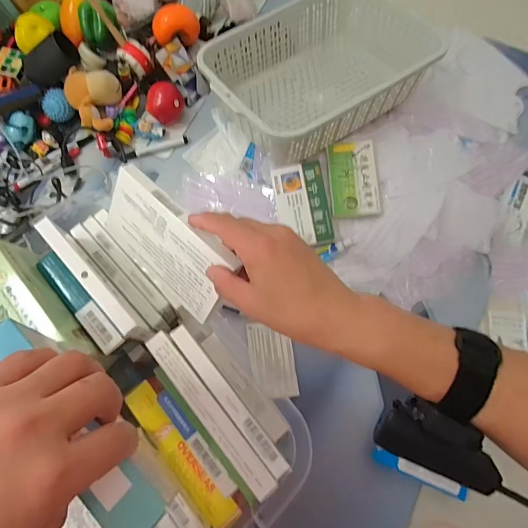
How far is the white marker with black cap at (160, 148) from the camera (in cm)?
72.1
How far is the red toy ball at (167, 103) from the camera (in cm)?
72.7
